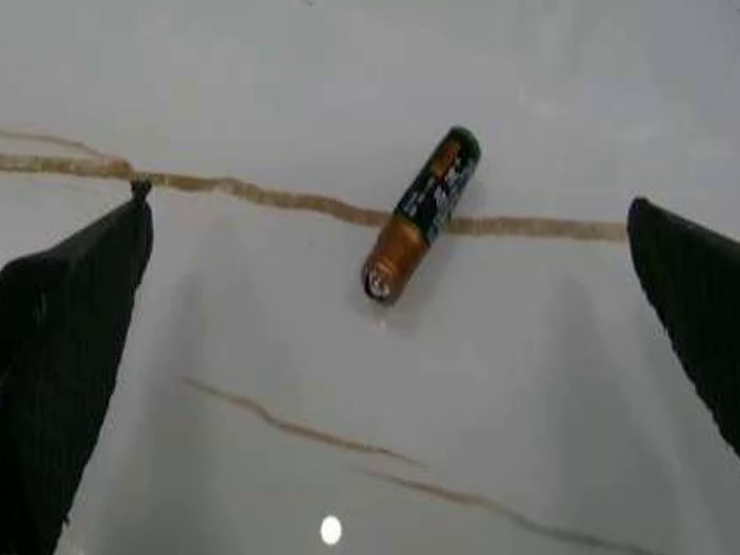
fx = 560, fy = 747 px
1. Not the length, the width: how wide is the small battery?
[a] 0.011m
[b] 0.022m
a
